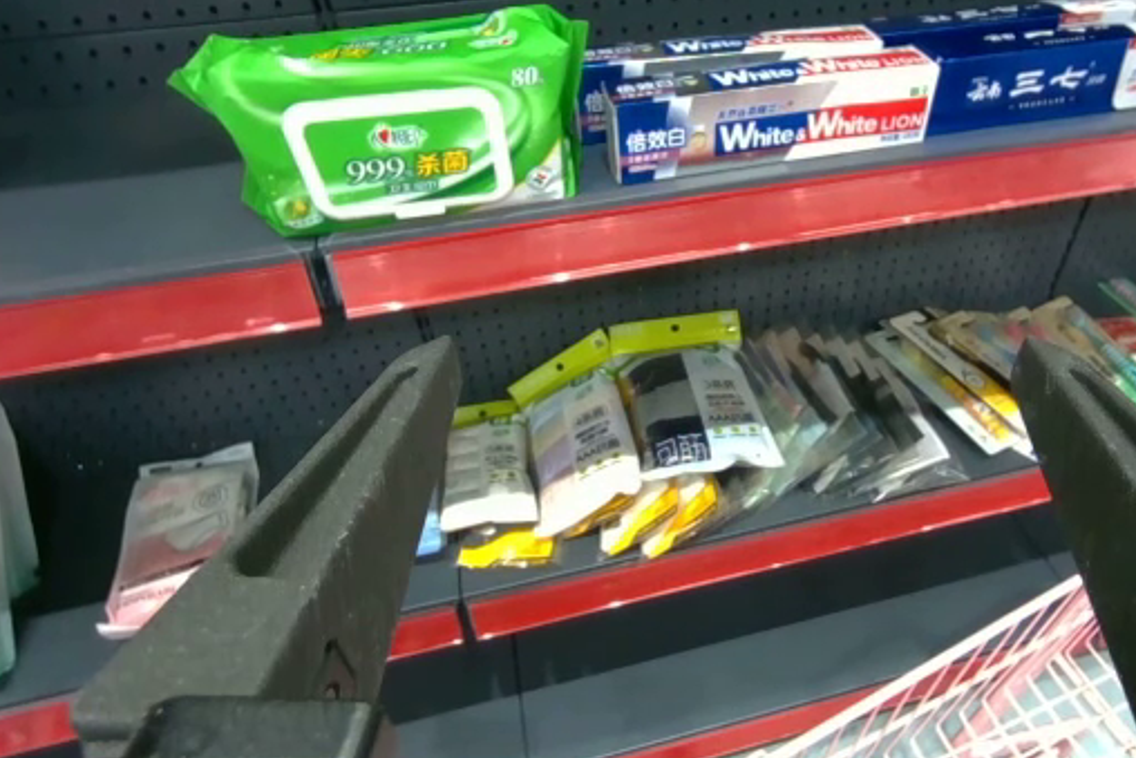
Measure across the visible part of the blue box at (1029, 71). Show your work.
Actual size ≈ 6.1 cm
Opposite edges: (1025, 33), (1035, 122)
Apparent size = √((1035 - 1025)² + (122 - 33)²) = 90 px
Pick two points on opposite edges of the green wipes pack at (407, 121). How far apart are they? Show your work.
Actual size ≈ 18.4 cm
Opposite edges: (234, 138), (575, 105)
Apparent size = √((575 - 234)² + (138 - 105)²) = 343 px
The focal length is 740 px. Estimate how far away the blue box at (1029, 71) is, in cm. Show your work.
Depth = focal length · actual size / apparent size = 740 · 6.1 / 90 = 50.2 cm
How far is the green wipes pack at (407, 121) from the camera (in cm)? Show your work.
Depth = focal length · actual size / apparent size = 740 · 18.4 / 343 = 39.7 cm
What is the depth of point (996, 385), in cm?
85.5
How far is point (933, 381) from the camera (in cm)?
87.7
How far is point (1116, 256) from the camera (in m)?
1.005
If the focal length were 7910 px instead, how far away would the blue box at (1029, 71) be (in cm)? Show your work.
Depth = focal length · actual size / apparent size = 7910 · 6.1 / 90 = 536.1 cm
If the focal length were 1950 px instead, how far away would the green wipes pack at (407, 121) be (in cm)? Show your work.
Depth = focal length · actual size / apparent size = 1950 · 18.4 / 343 = 104.6 cm
